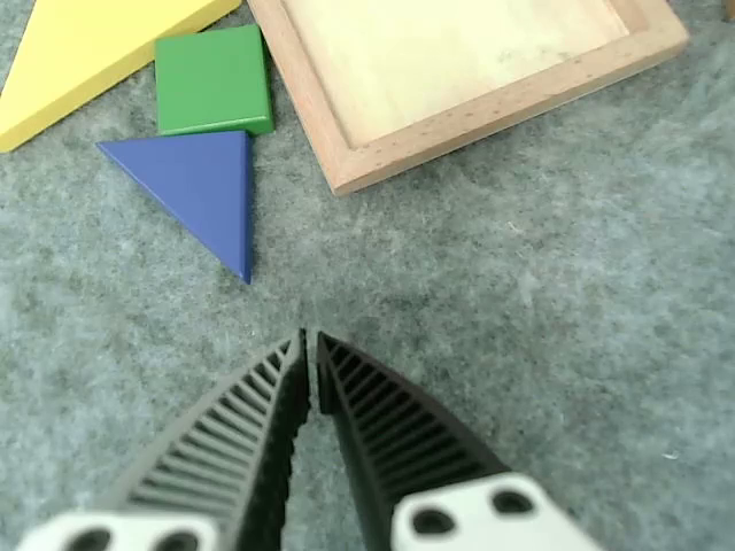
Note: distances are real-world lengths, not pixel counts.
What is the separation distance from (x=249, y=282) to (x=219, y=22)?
8.8 centimetres

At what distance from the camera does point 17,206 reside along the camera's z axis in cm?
15.8

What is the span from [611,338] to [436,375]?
48 millimetres

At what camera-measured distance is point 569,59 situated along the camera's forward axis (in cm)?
14.8

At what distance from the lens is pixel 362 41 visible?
0.530 feet

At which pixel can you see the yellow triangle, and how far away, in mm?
(93, 52), 159 mm

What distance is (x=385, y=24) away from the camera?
162 mm

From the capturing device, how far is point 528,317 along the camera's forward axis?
14.2 centimetres

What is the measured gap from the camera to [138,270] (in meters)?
0.152

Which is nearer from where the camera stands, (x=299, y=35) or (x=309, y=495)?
(x=309, y=495)

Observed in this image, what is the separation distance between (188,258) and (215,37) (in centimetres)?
6.8

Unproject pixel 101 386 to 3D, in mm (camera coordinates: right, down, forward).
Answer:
(-74, 29, 145)

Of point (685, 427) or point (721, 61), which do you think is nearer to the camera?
point (685, 427)

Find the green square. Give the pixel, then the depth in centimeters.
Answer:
(213,78), 15.4 centimeters

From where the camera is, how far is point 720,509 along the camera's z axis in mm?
128

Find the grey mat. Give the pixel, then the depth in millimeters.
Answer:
[550, 288], 143 millimeters

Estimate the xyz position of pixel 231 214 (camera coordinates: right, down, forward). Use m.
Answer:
(-0.038, -0.019, 0.144)

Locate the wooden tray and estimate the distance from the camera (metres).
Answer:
(504, 106), 0.147 metres

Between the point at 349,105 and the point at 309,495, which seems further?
the point at 349,105

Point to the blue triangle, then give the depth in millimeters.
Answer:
(196, 185), 146 millimeters

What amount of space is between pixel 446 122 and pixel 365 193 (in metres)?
0.030

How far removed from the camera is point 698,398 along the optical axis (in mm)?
134
